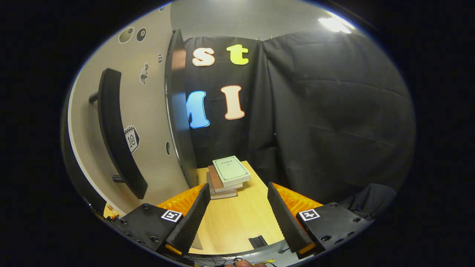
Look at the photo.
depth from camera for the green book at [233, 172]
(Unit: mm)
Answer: 615 millimetres or so.
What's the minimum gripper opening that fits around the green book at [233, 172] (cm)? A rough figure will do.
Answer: Maybe 15 centimetres.
